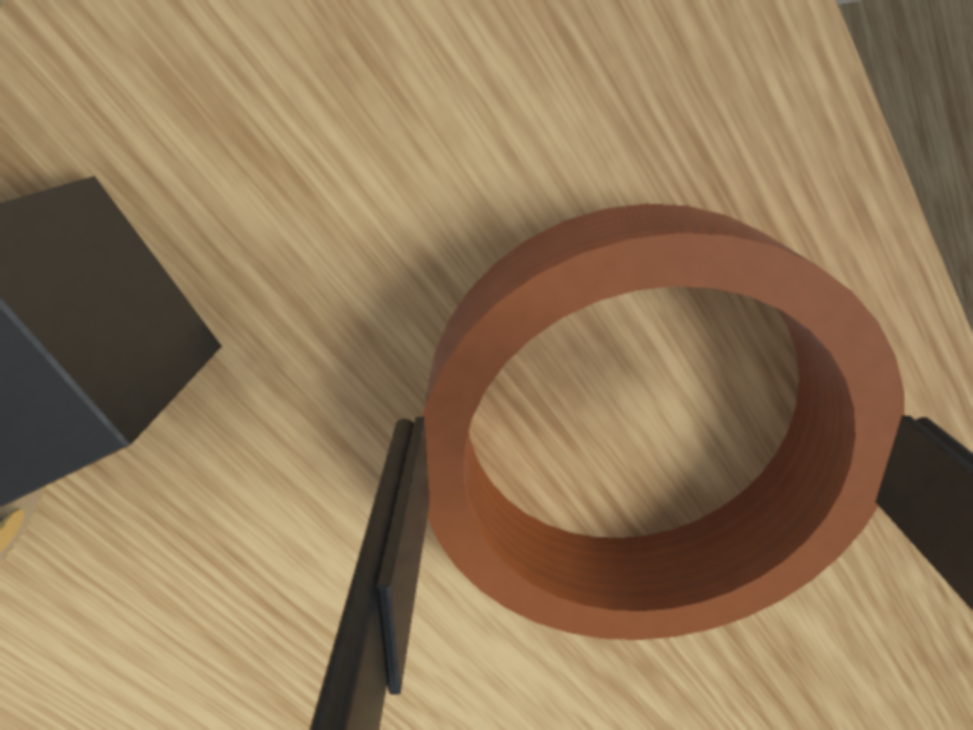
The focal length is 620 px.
- How far in the gripper's pointing direction does the cube lie beyond the fingertips? In centimetres, please.
= 0.6
- Is the roll of tape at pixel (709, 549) rightward of where the gripper currently is?
= Yes.
- Compute the displacement from the fingertips to the spot at pixel (531, 342) in the end-effector frame. In centimetres, please.
= 1.9 to the left, then 0.5 up, then 3.9 forward
- Please estimate how far the roll of tape lies ahead of the gripper tips along its pointing axis. In centimetres, please.
= 3.0
- State the lateral offset of the cube with respect to the gripper tips. In centimetres, please.
= 9.4 to the left
- Check the distance from my fingertips to the spot at pixel (288, 411). In centimetres, please.
= 8.5
